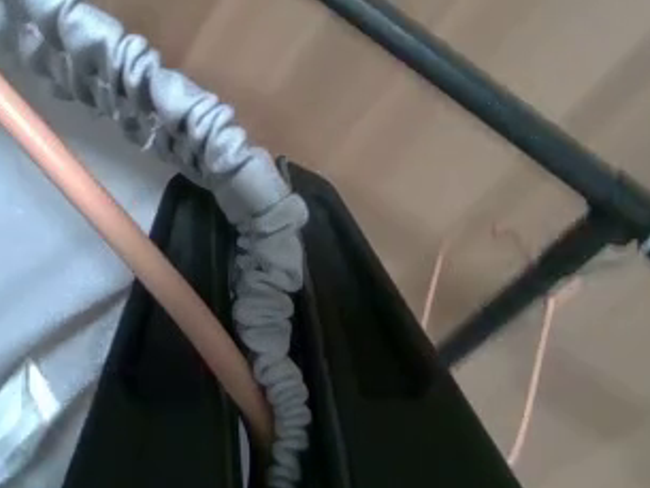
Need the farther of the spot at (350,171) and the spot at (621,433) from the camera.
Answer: spot at (621,433)
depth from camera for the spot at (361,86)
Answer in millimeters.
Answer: 624
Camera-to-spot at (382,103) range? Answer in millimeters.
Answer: 629
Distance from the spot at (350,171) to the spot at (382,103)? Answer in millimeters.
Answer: 79
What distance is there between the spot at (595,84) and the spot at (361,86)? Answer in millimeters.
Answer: 185
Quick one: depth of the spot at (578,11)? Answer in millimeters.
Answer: 562
